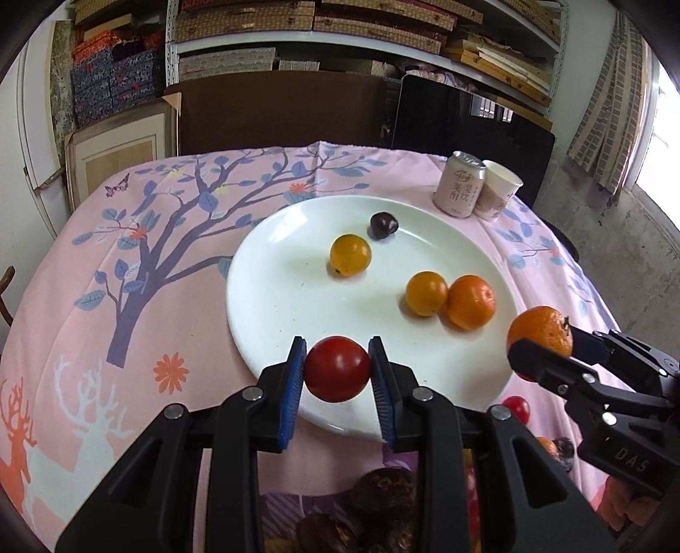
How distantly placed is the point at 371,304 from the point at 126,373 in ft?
0.723

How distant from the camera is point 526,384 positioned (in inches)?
7.28

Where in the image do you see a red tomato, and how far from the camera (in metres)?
[337, 368], 0.103 metres

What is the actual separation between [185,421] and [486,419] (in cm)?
9.3

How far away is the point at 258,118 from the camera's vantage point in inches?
33.49

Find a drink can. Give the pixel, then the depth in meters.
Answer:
(460,184), 0.329 meters

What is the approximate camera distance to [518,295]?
0.264 meters

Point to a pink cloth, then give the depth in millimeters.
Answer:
(128, 238), 249 millimeters

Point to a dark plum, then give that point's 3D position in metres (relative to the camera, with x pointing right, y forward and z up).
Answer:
(384,224), at (0.048, 0.275, 0.055)

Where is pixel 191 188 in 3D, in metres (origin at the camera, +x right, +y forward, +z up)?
(-0.219, 0.328, 0.131)

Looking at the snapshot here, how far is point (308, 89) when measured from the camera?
0.814m

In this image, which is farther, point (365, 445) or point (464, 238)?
point (464, 238)

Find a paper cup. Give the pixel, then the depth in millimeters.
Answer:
(499, 189), 328 millimeters

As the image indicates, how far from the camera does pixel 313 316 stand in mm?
208

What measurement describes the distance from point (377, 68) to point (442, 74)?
0.307 metres

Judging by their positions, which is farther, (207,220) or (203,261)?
(207,220)

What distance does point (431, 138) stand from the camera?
939 mm

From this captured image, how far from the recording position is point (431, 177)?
0.453 metres

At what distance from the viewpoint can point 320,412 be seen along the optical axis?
5.16 inches

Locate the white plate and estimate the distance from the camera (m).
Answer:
[272, 298], 0.211 m

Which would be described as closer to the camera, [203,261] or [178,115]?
[203,261]

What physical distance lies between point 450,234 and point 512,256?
122mm

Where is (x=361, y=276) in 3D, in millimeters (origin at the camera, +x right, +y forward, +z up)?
(20, 246, 0)
